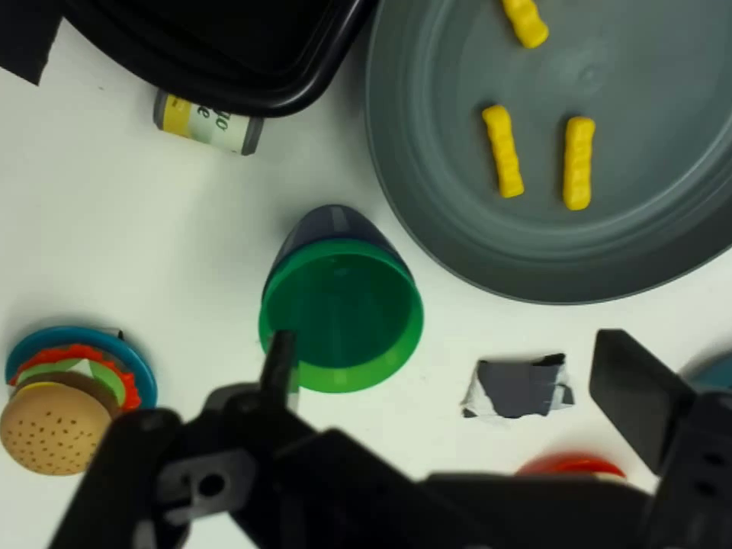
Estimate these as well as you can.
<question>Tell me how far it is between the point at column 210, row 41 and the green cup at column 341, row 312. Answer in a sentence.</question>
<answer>It's about 16.3 centimeters.</answer>
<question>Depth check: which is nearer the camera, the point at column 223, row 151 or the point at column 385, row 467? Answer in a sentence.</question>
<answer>That's the point at column 385, row 467.</answer>
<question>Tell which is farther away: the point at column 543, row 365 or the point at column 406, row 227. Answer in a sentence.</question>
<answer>That would be the point at column 543, row 365.</answer>
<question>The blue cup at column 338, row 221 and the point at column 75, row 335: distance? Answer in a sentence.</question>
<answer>It's about 19.3 centimeters.</answer>
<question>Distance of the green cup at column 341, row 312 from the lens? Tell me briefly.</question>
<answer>32.9 centimeters from the camera.</answer>
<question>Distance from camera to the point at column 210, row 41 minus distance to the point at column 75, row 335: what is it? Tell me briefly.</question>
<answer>Around -6.3 centimeters, I think.</answer>
